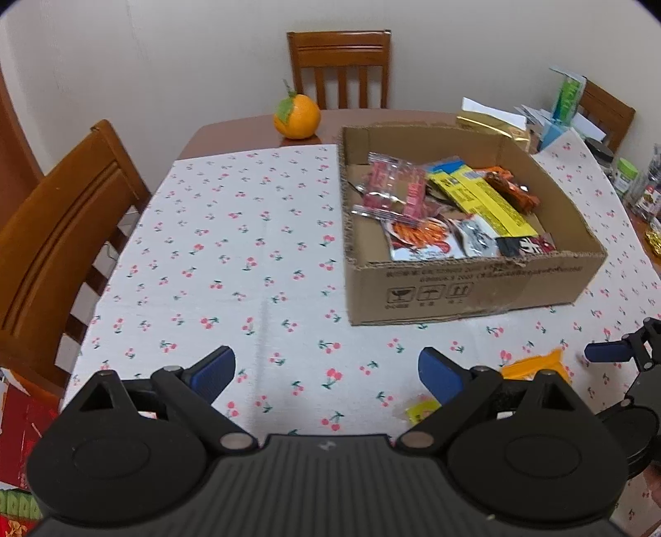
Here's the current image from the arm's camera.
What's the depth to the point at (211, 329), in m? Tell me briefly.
It's roughly 0.265 m from the lens.
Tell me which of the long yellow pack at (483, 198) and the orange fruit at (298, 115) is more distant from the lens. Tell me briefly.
The orange fruit sits farther back.
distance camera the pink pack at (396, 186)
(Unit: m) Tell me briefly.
Estimated at 0.304 m.
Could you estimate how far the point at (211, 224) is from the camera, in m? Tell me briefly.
Looks like 0.360 m.
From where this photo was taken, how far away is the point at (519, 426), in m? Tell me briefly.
Its depth is about 0.057 m.
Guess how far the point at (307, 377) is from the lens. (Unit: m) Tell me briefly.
It's 0.236 m away.
